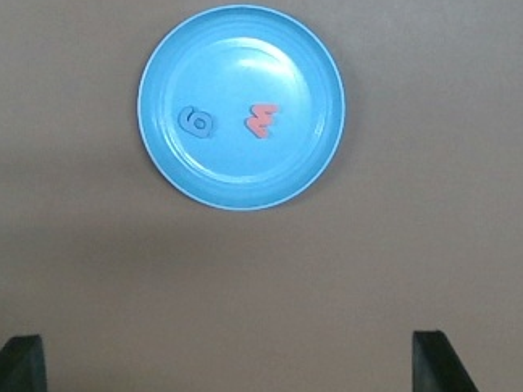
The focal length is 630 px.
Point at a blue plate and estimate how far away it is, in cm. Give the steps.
Position in the image: (241, 87)
Edge pixels: (138, 107), (344, 107)
Span in the image = 344 − 138 = 206 px
True span ≈ 19.8 cm
Depth = focal length × true span ÷ span in the image = 630 × 19.8 ÷ 206 = 60.6 cm
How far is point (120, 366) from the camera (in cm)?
63.9
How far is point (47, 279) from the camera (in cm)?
63.0
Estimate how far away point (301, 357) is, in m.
0.640
